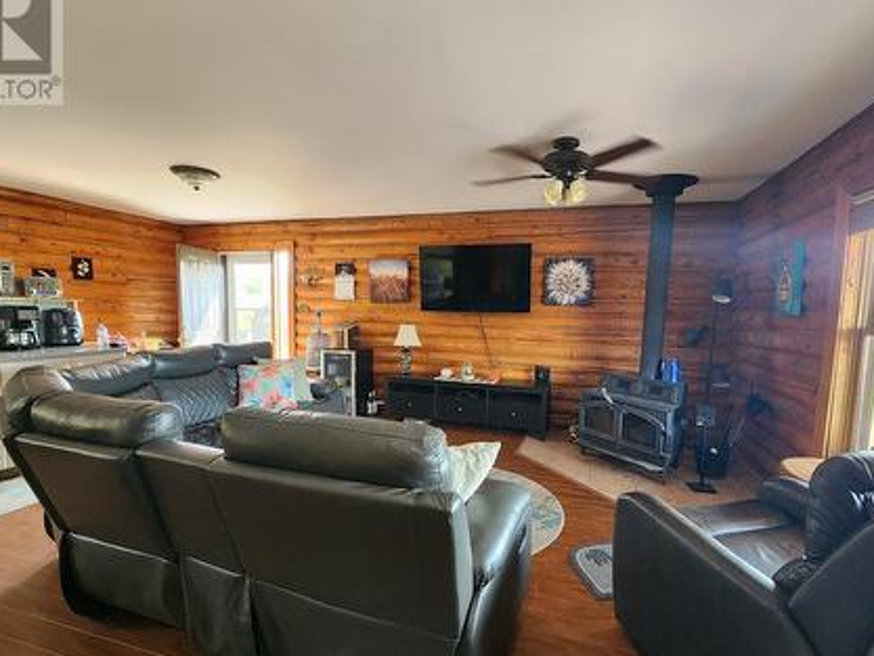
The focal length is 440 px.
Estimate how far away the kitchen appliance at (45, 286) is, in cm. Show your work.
Endpoints: (23, 287), (61, 287)
True size ≈ 35.9 cm
Size in the image = 61 - 23 = 38 px
Distance from the camera = focal length × true size / size in the image = 440 × 35.9 / 38 = 415.7 cm
